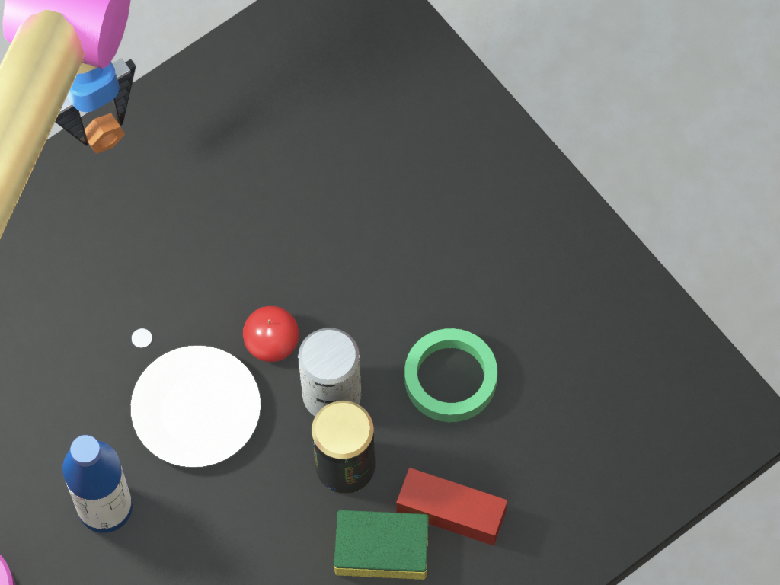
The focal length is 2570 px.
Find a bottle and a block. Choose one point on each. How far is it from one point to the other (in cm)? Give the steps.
Bottle: pixel (97, 484), depth ≈ 270.2 cm
Block: pixel (452, 506), depth ≈ 280.0 cm
Offset across the image ≈ 37.7 cm
Depth offset = 280.0 − 270.2 = 9.8 cm
Total distance = √(offset across the image² + depth offset²) = √(37.7² + 9.8²) = 39.0 cm
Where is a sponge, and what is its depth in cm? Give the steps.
Position in the image: (381, 545)
Opposite edges: (336, 542), (426, 546)
Size in the image = √((426 − 336)² + (546 − 542)²) = 90 px
Actual size ≈ 9.8 cm
Depth = focal length × actual size ÷ size in the image = 2570 × 9.8 ÷ 90 = 279.8 cm
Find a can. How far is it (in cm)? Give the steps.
Position in the image: (343, 446)
Opposite edges: (314, 448), (373, 445)
Size in the image = √((373 − 314)² + (448 − 445)²) = 59 px
Actual size ≈ 6.3 cm
Depth = focal length × actual size ÷ size in the image = 2570 × 6.3 ÷ 59 = 274.4 cm
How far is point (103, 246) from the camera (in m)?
2.967
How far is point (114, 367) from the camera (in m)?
2.907
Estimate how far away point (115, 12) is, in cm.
255.6
